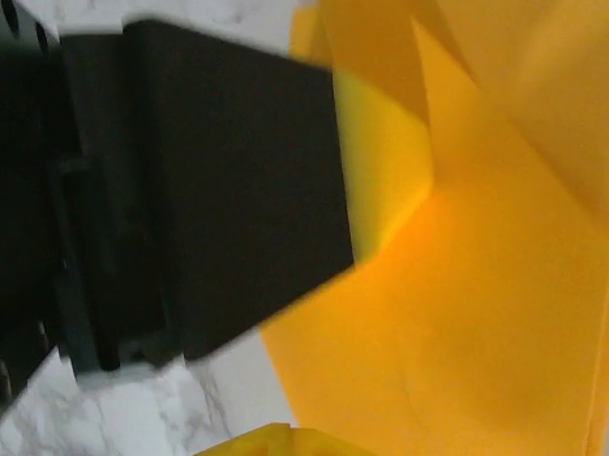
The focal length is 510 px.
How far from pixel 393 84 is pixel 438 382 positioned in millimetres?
74

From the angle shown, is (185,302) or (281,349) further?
(281,349)

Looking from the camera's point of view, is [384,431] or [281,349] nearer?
[384,431]

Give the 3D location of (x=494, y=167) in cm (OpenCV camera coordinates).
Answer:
(4.2, -1.3, 11.4)

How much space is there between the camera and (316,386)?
0.146m

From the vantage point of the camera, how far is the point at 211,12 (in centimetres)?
18.0

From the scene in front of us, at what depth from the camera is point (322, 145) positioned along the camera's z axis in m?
0.090

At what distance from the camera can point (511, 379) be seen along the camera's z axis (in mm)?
110

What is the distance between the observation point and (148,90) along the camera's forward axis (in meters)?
0.083

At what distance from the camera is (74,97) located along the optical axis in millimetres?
84

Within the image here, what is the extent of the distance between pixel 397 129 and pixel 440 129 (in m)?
0.024

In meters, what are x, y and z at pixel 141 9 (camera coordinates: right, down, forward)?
(-0.066, -0.088, 0.209)

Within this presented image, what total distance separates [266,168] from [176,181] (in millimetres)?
15

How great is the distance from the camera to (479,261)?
116 millimetres

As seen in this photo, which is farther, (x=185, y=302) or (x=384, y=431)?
(x=384, y=431)

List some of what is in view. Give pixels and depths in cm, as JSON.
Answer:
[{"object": "paper", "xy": [523, 291], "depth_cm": 11.0}]

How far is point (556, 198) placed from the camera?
0.348ft

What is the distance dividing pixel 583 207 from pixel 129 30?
90 mm
